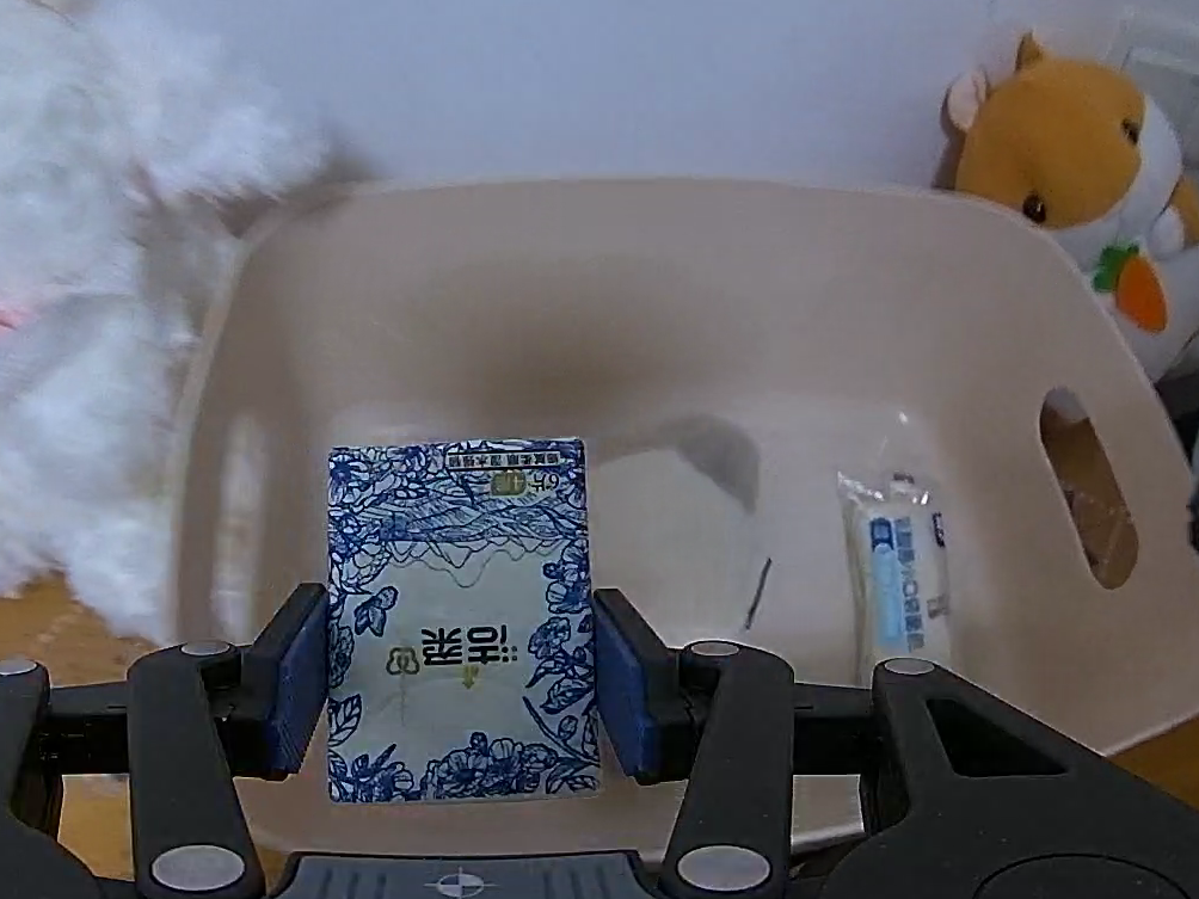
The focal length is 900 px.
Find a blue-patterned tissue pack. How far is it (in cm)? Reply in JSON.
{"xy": [461, 549], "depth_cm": 13.2}
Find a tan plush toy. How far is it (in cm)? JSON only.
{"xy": [1064, 140], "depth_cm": 28.5}
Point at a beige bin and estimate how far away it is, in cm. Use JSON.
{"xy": [739, 344], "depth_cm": 30.0}
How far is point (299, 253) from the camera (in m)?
0.258
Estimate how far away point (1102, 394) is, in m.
0.264
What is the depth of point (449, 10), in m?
0.263
